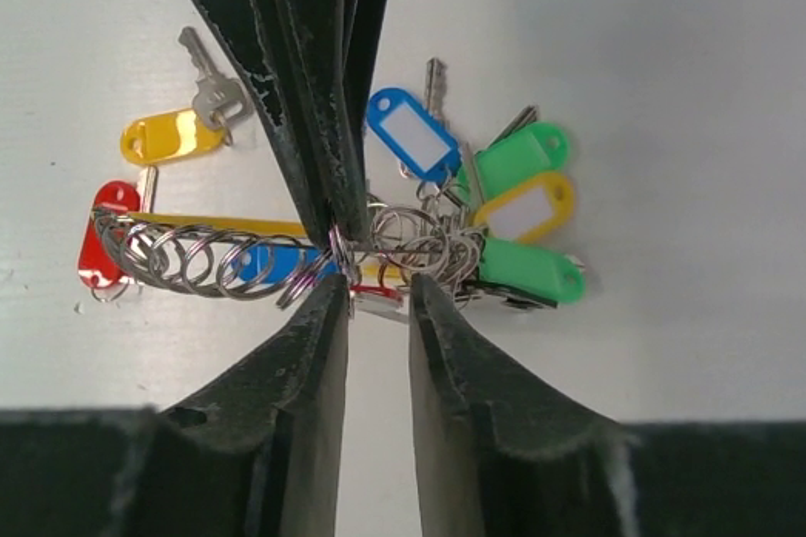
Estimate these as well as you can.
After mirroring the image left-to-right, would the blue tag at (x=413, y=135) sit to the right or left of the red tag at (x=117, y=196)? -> left
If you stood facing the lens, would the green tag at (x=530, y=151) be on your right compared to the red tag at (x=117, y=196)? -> no
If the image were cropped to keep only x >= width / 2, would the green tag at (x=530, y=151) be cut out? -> no
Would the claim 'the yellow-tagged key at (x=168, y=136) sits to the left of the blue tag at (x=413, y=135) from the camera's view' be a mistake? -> no
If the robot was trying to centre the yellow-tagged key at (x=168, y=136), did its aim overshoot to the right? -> yes
